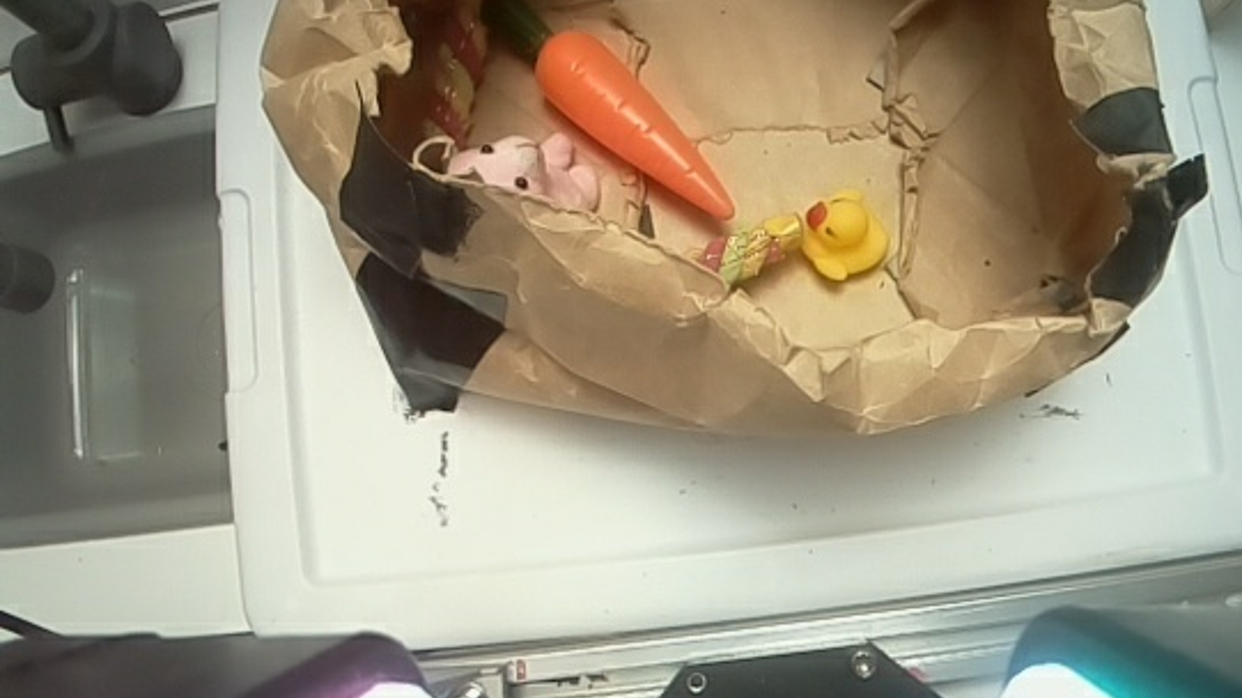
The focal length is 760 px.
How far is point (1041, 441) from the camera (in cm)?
28.8
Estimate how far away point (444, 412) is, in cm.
29.4
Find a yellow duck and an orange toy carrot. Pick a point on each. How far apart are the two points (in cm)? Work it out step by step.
Yellow duck: pixel (843, 242), depth: about 28.1 cm
Orange toy carrot: pixel (588, 86), depth: about 28.4 cm
Offset in the image plane: about 11.3 cm
Depth offset = 28.4 - 28.1 = 0.3 cm
Straight-line distance = sqrt(offset in the image plane^2 + depth offset^2) = sqrt(11.3^2 + 0.3^2) = 11.3 cm
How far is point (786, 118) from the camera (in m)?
0.31
